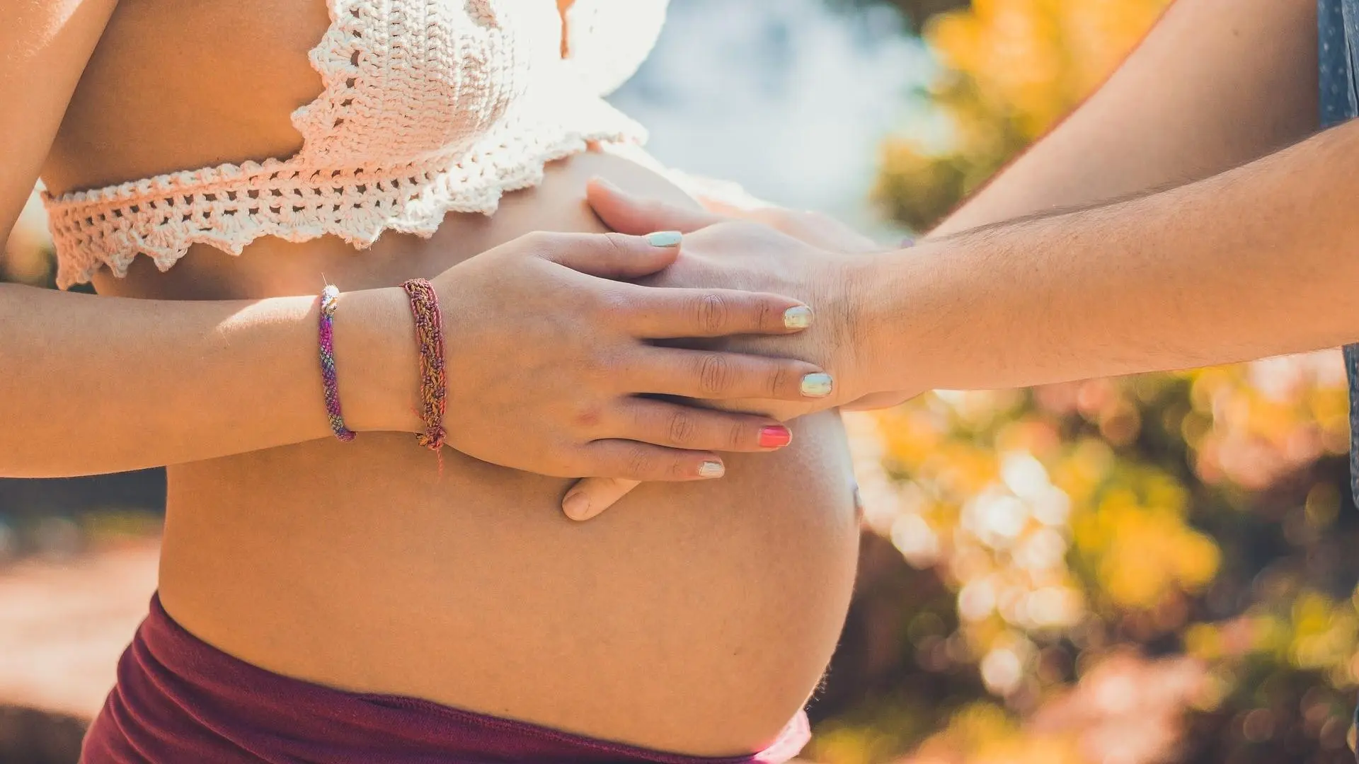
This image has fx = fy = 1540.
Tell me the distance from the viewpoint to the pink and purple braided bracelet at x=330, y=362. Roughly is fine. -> 23 inches.
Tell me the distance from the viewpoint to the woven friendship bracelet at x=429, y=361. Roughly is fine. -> 24 inches.
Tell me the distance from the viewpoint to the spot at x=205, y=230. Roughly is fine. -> 24 inches.
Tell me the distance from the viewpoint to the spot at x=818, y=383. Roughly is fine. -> 25 inches.
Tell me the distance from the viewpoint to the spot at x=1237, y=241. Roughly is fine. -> 22 inches.
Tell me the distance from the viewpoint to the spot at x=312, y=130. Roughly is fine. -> 24 inches.
